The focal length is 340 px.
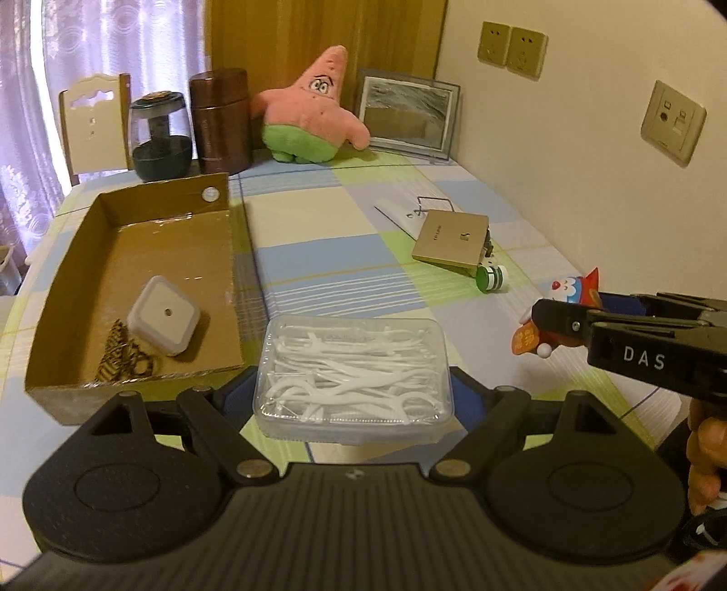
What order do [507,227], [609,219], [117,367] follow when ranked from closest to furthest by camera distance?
[117,367]
[609,219]
[507,227]

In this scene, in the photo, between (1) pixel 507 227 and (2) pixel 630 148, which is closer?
(2) pixel 630 148

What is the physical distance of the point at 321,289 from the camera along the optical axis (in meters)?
0.39

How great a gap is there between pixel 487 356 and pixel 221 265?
32.7 centimetres

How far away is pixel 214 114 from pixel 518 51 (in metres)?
0.55

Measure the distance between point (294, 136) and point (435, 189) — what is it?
0.27 meters

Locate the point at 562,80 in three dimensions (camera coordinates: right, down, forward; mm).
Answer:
(331, -332, 387)

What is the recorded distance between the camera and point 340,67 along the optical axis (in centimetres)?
55.3

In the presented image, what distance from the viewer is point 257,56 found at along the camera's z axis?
525 mm

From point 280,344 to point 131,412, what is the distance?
8.1 cm

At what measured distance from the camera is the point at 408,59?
2.076ft

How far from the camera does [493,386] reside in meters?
0.31

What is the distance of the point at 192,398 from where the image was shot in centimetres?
8.9

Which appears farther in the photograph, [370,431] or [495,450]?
[370,431]

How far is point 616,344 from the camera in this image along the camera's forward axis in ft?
0.35

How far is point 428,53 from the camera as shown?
2.075 ft

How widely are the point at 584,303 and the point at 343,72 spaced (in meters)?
0.61

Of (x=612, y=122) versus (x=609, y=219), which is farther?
(x=609, y=219)

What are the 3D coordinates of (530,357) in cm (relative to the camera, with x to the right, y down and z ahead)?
(19.6, 7.6, 33.6)

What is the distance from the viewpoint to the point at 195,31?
97.4 cm

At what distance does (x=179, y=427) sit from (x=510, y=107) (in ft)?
2.18

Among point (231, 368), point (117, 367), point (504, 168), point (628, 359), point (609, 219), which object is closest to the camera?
point (628, 359)

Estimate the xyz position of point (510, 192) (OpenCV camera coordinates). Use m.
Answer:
(0.297, -0.182, 0.578)
